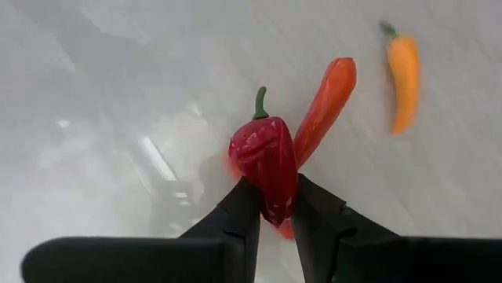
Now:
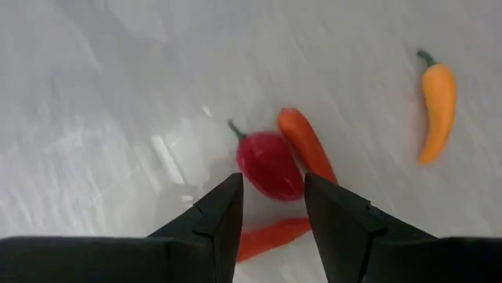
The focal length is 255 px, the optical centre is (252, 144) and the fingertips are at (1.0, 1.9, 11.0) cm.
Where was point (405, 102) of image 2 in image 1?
[374, 78]
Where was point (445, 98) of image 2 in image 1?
[409, 69]
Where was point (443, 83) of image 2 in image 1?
[406, 54]
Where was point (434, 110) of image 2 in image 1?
[400, 82]
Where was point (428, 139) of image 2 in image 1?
[398, 110]
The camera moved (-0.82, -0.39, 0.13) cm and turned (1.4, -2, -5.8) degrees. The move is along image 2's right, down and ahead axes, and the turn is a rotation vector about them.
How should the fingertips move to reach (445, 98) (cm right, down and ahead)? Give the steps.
Same point in image 1: (409, 69)
Lens distortion: small
With the camera's turn undone = (409, 69) rotated by (-1.4, 2, 5.8) degrees = (427, 91)
Shift in x = 427 - 445 = -18 px
Pixels from centre = 427 - 252 = 175 px
Depth = (focal length * move right - pixels from centre * move ahead) / shift = (255 * (-0.82) - 175 * 0.13) / (-18) = (-209.1 - 22.75) / (-18) = -231.85 / (-18) = 12.9 cm
Right of the camera = (x - centre x) * depth / focal length = (445 - 252) * 12.9 / 255 = 9.8 cm
Down from the camera = (y - centre y) * depth / focal length = (98 - 144) * 12.9 / 255 = -2.3 cm
From the fingertips = (right, down, depth) - fingertips = (9.8, -2.3, 12.9) - (1.0, 1.9, 11.0) = (8.8, -4.2, 1.9) cm
Is that point where the fingertips would close? no
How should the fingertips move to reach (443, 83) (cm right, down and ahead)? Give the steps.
Same point in image 1: (406, 54)
Lens distortion: small
With the camera's turn undone = (406, 54) rotated by (-1.4, 2, 5.8) degrees = (425, 76)
Shift in x = 425 - 443 = -18 px
Pixels from centre = 425 - 252 = 173 px
Depth = (focal length * move right - pixels from centre * move ahead) / shift = (255 * (-0.82) - 173 * 0.13) / (-18) = (-209.1 - 22.49) / (-18) = -231.59 / (-18) = 12.9 cm
Right of the camera = (x - centre x) * depth / focal length = (443 - 252) * 12.9 / 255 = 9.7 cm
Down from the camera = (y - centre y) * depth / focal length = (83 - 144) * 12.9 / 255 = -3.1 cm
From the fingertips = (right, down, depth) - fingertips = (9.7, -3.1, 12.9) - (1.0, 1.9, 11.0) = (8.7, -5.0, 1.9) cm
Is that point where the fingertips would close? no
